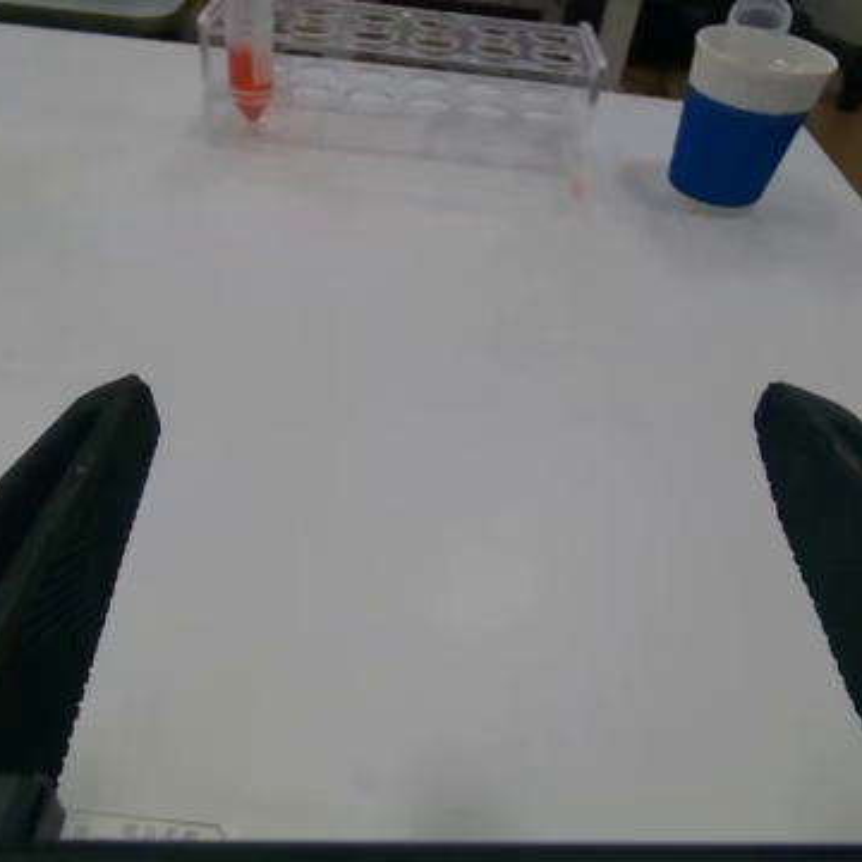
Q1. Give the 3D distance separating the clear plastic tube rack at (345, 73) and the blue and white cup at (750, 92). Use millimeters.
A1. 248

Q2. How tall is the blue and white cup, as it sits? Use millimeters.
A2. 92

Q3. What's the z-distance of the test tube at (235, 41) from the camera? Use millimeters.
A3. 462

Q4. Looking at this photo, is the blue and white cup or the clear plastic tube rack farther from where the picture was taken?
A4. clear plastic tube rack

